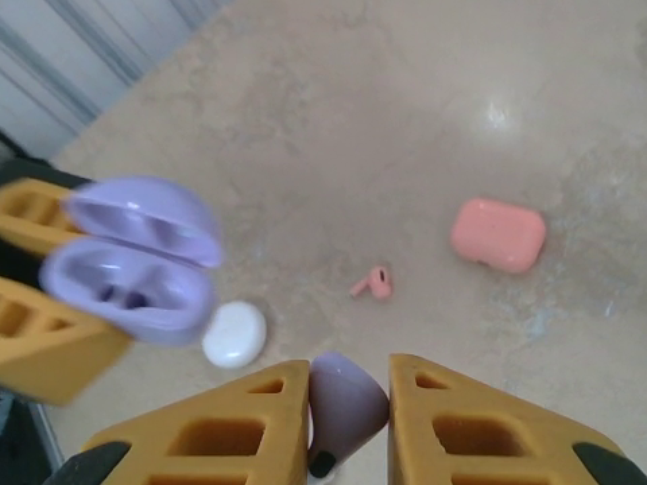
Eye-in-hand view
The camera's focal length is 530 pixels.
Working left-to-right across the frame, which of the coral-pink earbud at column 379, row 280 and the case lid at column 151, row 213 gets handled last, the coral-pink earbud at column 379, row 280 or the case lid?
the coral-pink earbud
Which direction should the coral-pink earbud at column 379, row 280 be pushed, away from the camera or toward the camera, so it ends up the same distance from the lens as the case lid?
toward the camera
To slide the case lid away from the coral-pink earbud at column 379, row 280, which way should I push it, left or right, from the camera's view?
left
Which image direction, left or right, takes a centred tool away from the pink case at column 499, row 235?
left
